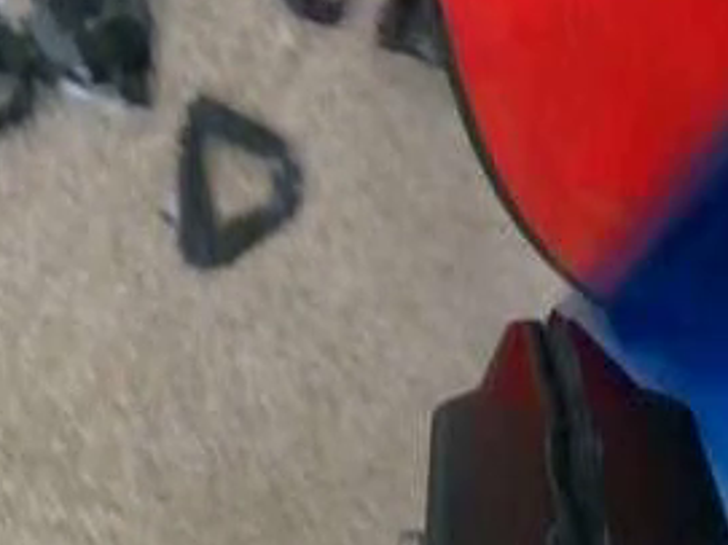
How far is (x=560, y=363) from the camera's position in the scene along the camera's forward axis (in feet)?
0.414

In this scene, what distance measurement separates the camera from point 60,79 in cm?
43.5

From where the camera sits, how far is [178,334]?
0.405 metres

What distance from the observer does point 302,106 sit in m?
0.452

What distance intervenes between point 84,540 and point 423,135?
217 millimetres

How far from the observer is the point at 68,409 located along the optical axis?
0.387m

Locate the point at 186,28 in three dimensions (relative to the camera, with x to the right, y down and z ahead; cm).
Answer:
(-8.5, -8.9, 45.5)

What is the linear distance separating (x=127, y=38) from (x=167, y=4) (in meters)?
0.025

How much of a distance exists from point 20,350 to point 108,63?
0.114m

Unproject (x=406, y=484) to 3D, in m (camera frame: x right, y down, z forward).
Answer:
(0.021, 0.073, 0.393)

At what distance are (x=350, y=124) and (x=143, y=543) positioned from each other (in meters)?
0.184

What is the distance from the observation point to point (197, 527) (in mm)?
375

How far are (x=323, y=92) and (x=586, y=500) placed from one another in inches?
14.44

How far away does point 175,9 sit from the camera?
457 mm

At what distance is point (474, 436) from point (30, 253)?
0.334 meters

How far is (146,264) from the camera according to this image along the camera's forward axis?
41.3 centimetres

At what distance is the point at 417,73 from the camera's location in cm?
46.7

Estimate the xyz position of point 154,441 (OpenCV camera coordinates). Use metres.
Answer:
(-0.089, 0.056, 0.387)
